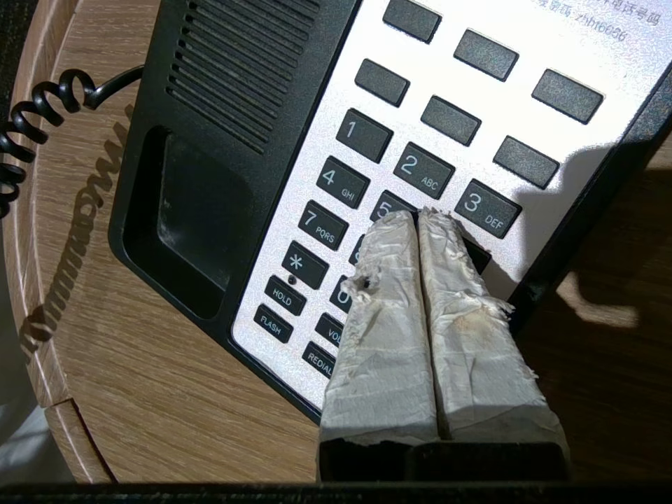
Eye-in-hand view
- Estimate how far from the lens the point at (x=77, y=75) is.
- Approximately 20.3cm.
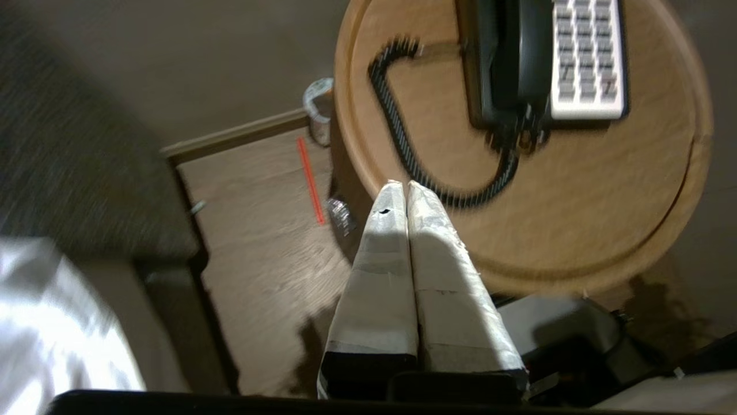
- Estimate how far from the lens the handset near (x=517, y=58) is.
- Approximately 30.2cm.
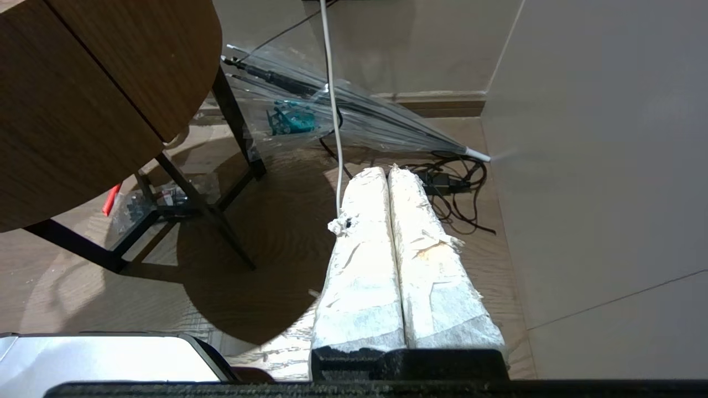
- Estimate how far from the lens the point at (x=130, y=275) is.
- Approximately 74.0cm.
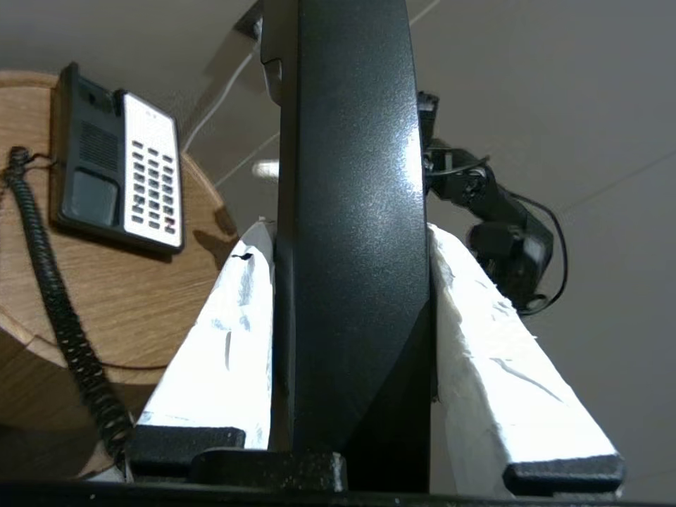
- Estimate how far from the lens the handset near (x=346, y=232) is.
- Approximately 10.3cm.
